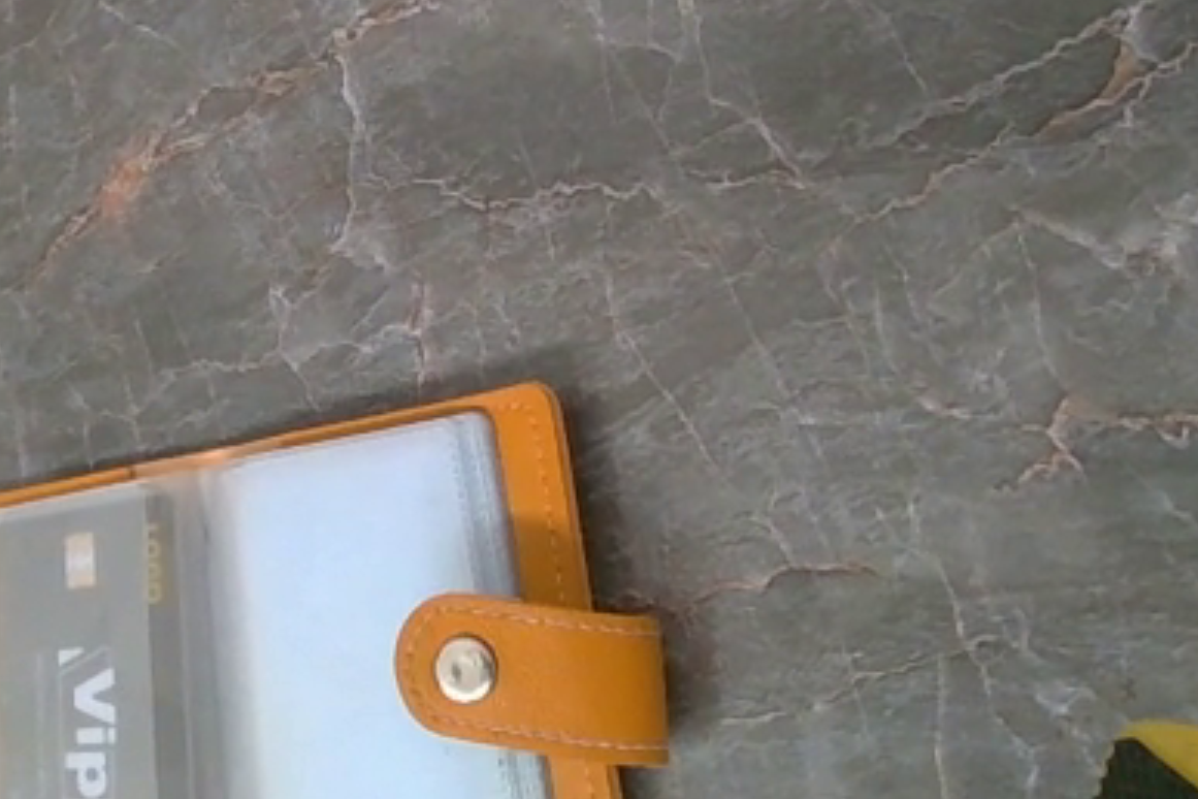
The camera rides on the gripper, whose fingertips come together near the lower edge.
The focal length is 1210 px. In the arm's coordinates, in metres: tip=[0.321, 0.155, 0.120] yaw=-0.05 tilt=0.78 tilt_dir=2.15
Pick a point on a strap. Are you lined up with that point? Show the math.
Strap: at (549, 676)
Going straight down, the gripper lands at: (836, 650)
Gap right in the image ≈ -0.037 m
Gap up in the image ≈ -0.003 m
Image right, in the arm's axes = (cos(yaw), sin(yaw)) = (cos(-0.05), sin(-0.05)) = (0.999, -0.050)
Image up, in the arm's axes = (-sin(yaw), cos(yaw)) = (0.050, 0.999)
Move = gap right · image right + gap up · image up = -0.037 · (0.999, -0.050) + (-0.003) · (0.050, 0.999) = (-0.037, -0.001) m
Goal = tip + move = (0.321, 0.155) + (-0.037, -0.001) = (0.284, 0.154) m
Distance to move = √((-0.037)² + (-0.001)²) = 0.037 m
Lined up (within 0.02 m)? 0.037 ≥ 0.02, so no
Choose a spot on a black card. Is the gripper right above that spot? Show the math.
Black card: at (103, 710)
Going straight down, the gripper lands at: (836, 650)
Gap right in the image ≈ -0.140 m
Gap up in the image ≈ -0.017 m
Image right, in the arm's axes = (cos(yaw), sin(yaw)) = (cos(-0.05), sin(-0.05)) = (0.999, -0.050)
Image up, in the arm's axes = (-sin(yaw), cos(yaw)) = (0.050, 0.999)
Move = gap right · image right + gap up · image up = -0.140 · (0.999, -0.050) + (-0.017) · (0.050, 0.999) = (-0.141, -0.010) m
Goal = tip + move = (0.321, 0.155) + (-0.141, -0.010) = (0.180, 0.145) m
Distance to move = √((-0.141)² + (-0.010)²) = 0.141 m
Lined up (within 0.02 m)? 0.141 ≥ 0.02, so no
